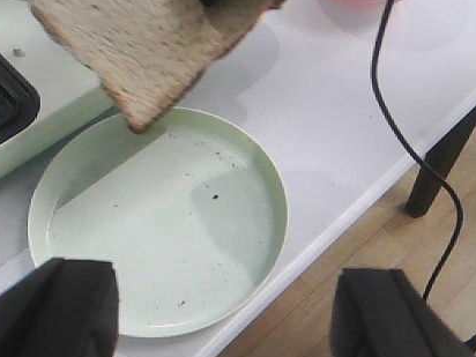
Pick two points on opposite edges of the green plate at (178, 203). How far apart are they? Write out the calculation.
Actual size ≈ 17.9 cm
Edges: (70, 141), (254, 290)
Size in pixels = √((254 − 70)² + (290 − 141)²) = 237 px
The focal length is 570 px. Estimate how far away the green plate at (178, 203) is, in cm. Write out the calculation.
Depth = focal length × actual size ÷ size in pixels = 570 × 17.9 ÷ 237 = 43.1 cm
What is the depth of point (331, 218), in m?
0.429
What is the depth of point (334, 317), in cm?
11.5
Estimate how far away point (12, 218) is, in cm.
42.1
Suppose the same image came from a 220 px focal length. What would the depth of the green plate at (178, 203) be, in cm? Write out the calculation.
Depth = focal length × actual size ÷ size in pixels = 220 × 17.9 ÷ 237 = 16.6 cm
